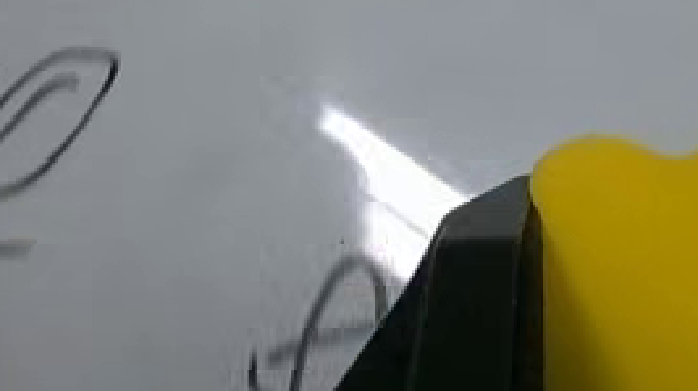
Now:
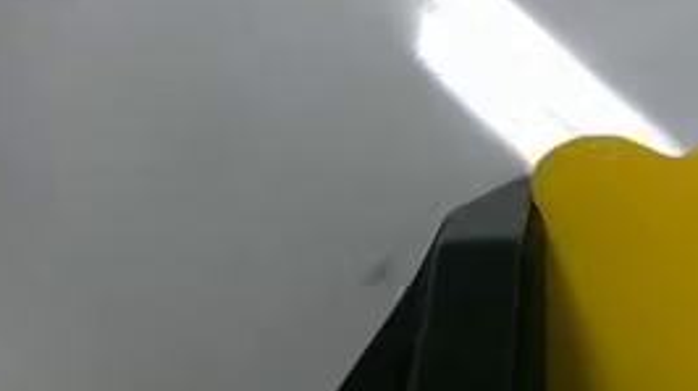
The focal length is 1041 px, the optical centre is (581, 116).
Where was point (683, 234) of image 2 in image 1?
moved
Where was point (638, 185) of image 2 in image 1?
moved
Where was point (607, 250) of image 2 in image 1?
moved
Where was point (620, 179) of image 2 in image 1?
moved
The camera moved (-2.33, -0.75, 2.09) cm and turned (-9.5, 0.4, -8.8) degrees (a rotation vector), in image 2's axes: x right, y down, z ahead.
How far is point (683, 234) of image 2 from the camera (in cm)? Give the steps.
Same point in image 1: it moved, so can't triangulate
Depth by eye ≈ 9.0 cm
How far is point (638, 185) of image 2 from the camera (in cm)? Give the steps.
Same point in image 1: it moved, so can't triangulate
Depth by eye ≈ 9.3 cm
